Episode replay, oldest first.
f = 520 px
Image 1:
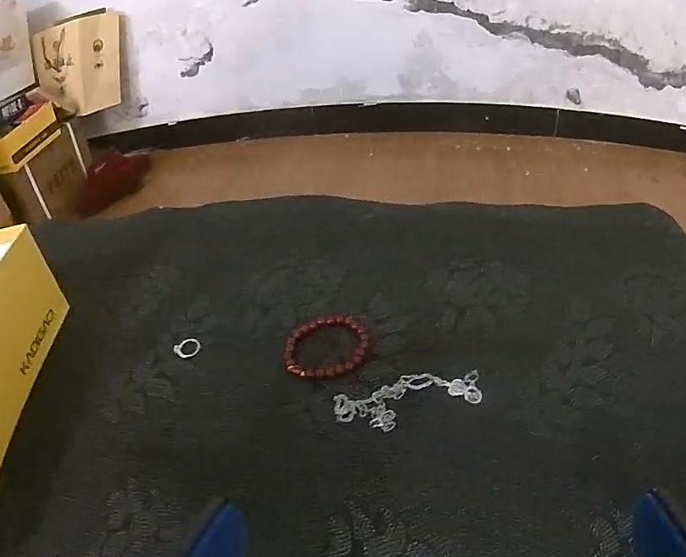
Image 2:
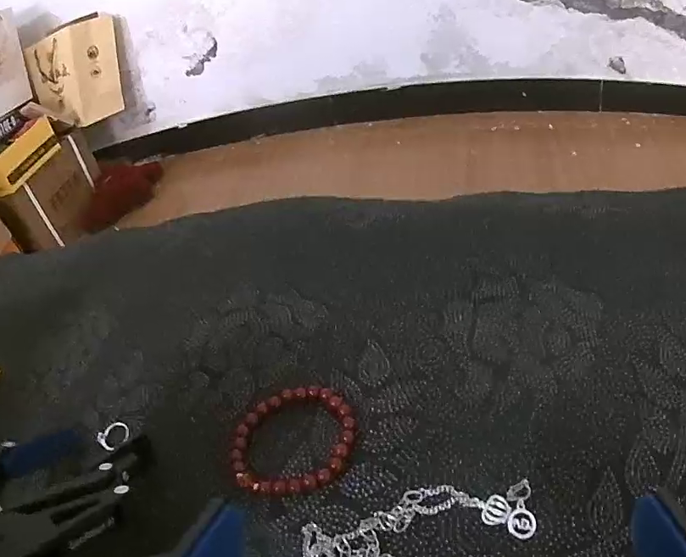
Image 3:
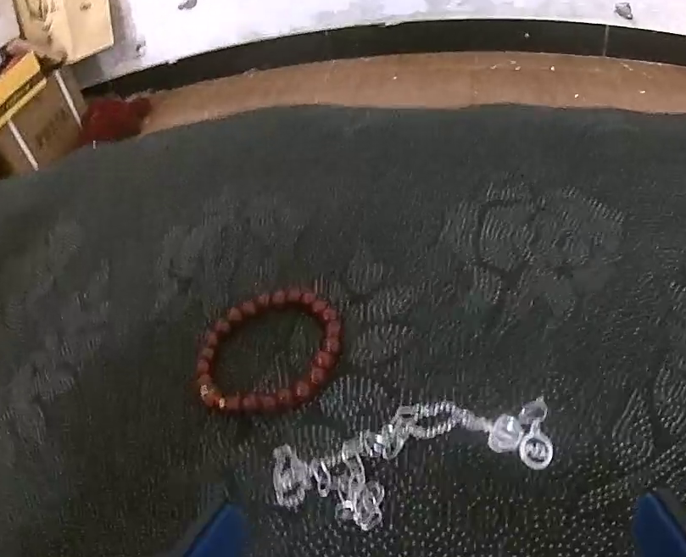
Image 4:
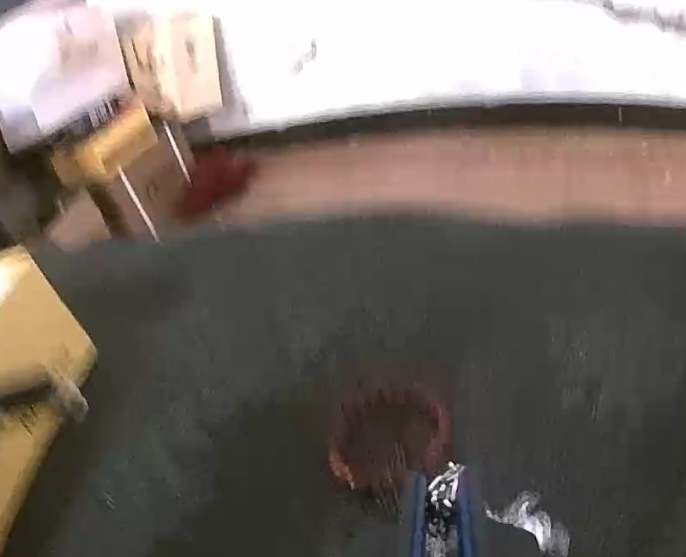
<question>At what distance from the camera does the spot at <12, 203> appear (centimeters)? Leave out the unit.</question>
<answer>139.3</answer>
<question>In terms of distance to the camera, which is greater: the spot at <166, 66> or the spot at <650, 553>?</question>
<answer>spot at <166, 66></answer>
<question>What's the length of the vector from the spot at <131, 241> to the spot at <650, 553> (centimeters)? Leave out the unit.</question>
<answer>57.7</answer>
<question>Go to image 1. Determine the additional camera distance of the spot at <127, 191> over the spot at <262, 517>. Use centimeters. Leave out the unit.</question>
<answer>130.6</answer>
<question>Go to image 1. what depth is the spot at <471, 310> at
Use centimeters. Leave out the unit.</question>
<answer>41.5</answer>
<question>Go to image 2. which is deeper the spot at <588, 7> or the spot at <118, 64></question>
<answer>spot at <118, 64></answer>
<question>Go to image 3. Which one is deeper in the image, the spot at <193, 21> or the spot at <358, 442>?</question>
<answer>spot at <193, 21></answer>
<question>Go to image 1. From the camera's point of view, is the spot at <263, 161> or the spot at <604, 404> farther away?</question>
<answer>spot at <263, 161></answer>
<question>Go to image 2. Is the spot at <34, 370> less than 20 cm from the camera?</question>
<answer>no</answer>
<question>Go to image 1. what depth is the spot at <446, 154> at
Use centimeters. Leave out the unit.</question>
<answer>153.3</answer>
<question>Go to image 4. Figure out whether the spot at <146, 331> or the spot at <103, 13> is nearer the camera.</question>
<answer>spot at <146, 331></answer>
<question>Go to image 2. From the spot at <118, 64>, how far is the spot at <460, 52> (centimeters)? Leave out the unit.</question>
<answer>108.1</answer>
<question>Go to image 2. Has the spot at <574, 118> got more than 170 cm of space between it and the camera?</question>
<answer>no</answer>
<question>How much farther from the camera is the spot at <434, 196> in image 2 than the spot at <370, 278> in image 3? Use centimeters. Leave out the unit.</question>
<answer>94.1</answer>
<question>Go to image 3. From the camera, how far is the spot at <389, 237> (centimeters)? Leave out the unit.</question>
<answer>25.8</answer>
